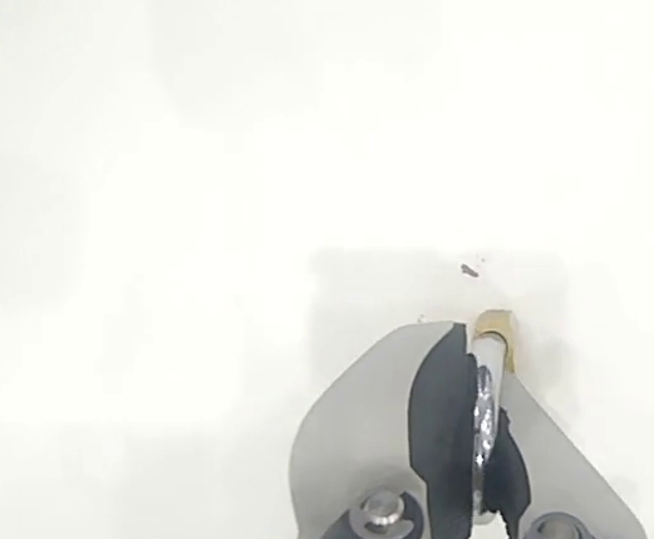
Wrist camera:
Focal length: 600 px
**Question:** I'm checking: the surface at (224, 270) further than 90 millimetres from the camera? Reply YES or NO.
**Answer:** YES

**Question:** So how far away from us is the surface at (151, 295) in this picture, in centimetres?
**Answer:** 17.0 centimetres

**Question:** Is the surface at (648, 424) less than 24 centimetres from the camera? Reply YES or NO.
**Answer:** YES

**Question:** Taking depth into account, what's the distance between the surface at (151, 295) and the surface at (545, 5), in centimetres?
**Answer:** 12.4 centimetres

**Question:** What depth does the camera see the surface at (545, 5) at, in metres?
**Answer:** 0.156 metres

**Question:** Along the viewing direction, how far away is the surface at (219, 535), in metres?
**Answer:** 0.164 metres

